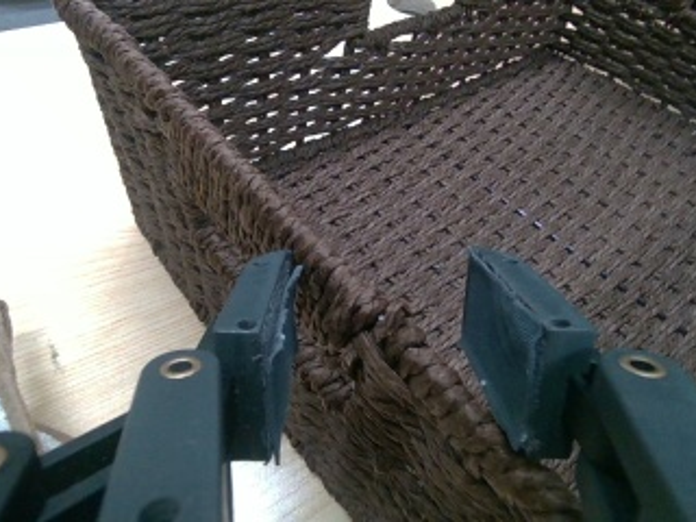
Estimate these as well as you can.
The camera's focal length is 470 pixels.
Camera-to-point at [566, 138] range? The point at [566, 138] appears at a camera distance of 0.326 m.
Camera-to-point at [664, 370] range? The point at [664, 370] appears at a camera distance of 0.066 m.
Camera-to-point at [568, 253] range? The point at [568, 253] appears at a camera distance of 0.262 m.
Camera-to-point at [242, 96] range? The point at [242, 96] appears at a camera distance of 0.240 m.
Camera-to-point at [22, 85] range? The point at [22, 85] appears at a camera distance of 0.318 m.
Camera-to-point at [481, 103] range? The point at [481, 103] appears at a camera distance of 0.340 m.
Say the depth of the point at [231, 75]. The point at [231, 75] appears at a camera distance of 0.231 m.
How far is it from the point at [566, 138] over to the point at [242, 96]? distance from the point at [566, 138] to the point at [242, 96] is roughly 0.221 m
